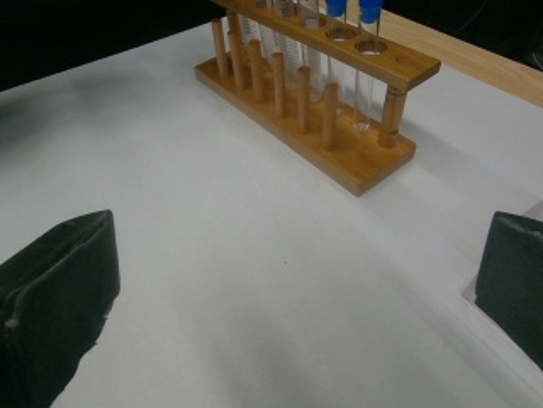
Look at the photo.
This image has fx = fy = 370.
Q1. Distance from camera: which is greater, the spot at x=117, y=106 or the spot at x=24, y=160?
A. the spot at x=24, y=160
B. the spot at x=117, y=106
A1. B.

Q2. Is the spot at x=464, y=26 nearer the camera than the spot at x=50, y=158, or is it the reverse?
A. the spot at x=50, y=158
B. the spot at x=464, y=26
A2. A.

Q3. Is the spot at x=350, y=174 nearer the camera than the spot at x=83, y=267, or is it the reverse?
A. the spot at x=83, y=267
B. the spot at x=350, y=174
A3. A.

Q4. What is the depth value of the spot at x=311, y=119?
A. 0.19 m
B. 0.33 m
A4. B.

